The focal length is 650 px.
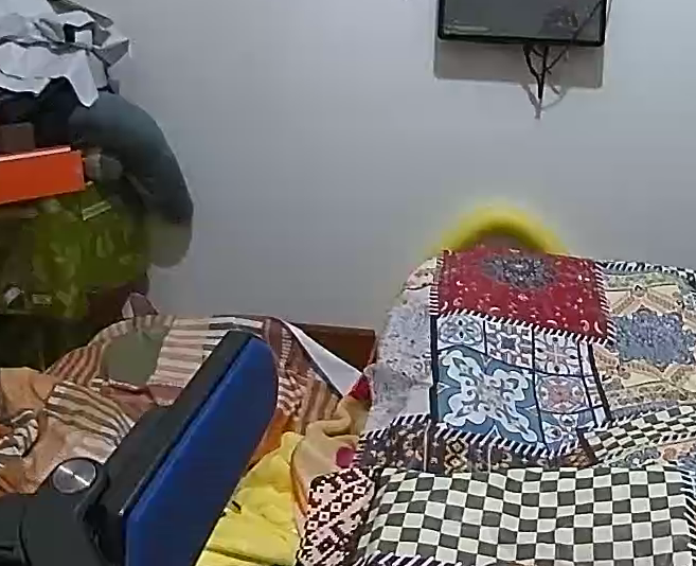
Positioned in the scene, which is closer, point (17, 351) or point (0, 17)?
point (0, 17)

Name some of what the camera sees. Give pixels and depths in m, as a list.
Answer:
- patchwork bedspread [653, 404]: 0.709 m
- cluttered stand [36, 213]: 1.419 m

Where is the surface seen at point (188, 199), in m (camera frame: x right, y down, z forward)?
(-0.455, -0.212, 1.790)

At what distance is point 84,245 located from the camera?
154.5cm

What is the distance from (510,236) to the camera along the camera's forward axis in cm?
164.2

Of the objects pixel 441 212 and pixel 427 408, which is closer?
pixel 427 408

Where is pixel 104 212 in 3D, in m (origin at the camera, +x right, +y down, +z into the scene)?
(-0.645, -0.150, 1.619)

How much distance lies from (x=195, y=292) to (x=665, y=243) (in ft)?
4.39

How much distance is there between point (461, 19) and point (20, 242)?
1197mm

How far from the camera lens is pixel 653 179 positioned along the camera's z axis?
1.50 m

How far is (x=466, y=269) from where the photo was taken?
93.7 centimetres

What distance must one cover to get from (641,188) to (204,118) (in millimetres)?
1176

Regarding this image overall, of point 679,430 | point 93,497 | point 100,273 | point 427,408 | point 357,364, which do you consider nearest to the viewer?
point 93,497

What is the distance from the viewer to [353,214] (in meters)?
1.72

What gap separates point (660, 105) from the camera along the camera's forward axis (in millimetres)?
1422

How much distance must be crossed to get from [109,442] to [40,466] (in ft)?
0.37

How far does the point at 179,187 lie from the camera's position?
1.73m

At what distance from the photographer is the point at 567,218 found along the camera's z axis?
1589mm
